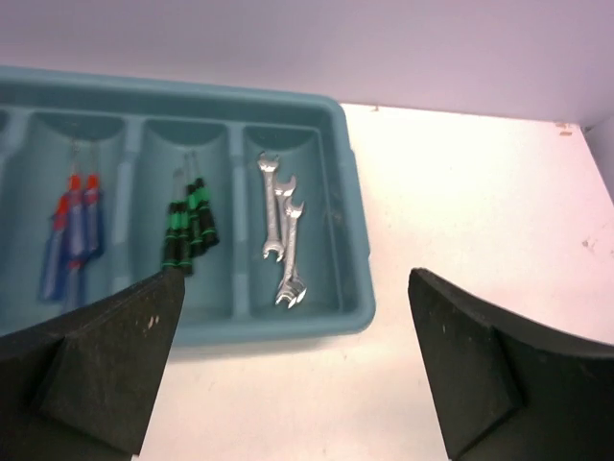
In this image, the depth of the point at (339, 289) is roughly 0.44 metres.
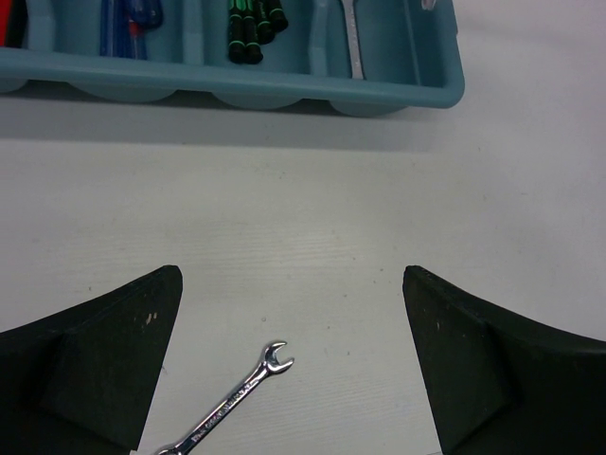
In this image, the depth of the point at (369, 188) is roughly 0.41 metres.
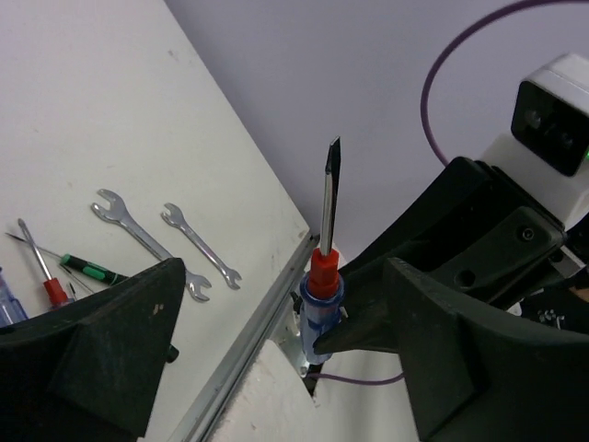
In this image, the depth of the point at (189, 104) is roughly 0.65 metres.
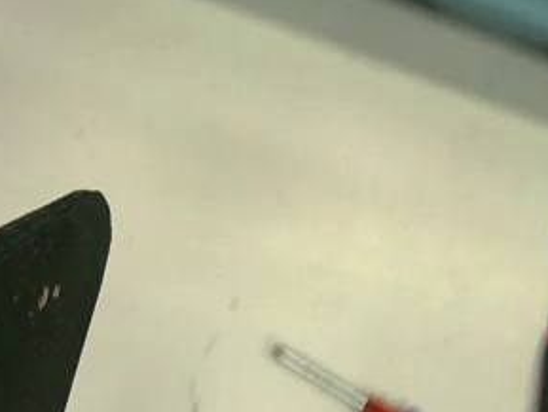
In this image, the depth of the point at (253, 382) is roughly 0.39 metres.
